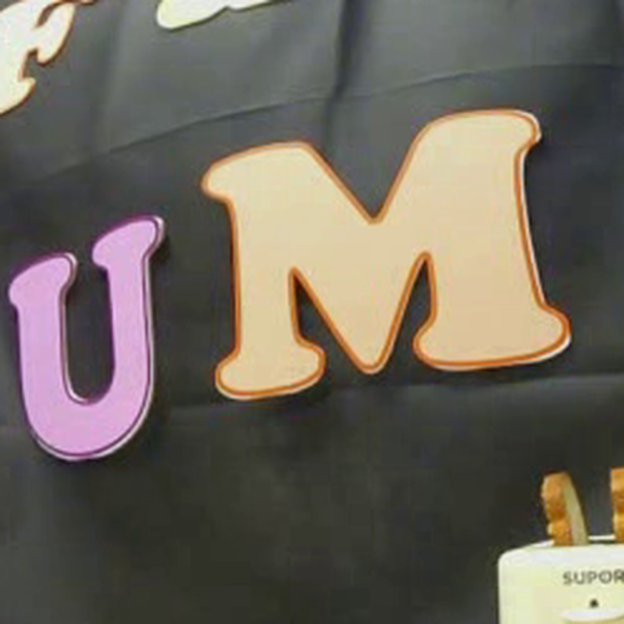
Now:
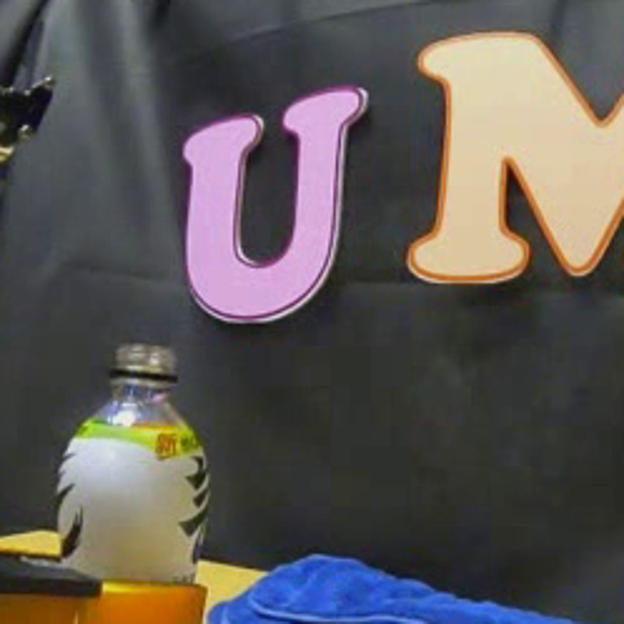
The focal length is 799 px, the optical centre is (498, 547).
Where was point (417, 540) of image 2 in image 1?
out of view
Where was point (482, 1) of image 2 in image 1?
[258, 113]
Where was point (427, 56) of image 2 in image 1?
[210, 178]
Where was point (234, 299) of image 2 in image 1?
[70, 437]
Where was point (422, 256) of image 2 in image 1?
[228, 376]
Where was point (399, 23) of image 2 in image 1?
[185, 146]
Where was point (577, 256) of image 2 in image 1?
[368, 354]
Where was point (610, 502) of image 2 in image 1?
[437, 579]
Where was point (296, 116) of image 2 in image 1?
[104, 250]
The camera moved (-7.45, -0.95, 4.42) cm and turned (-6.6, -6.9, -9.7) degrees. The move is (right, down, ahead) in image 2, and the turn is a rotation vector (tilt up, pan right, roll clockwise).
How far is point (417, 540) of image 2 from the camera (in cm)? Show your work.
In image 1: out of view, so can't triangulate
Estimated depth ≈ 88.1 cm
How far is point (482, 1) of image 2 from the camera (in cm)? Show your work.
In image 1: (258, 113)
Lens distortion: too large to triangulate
Estimated depth ≈ 77.9 cm
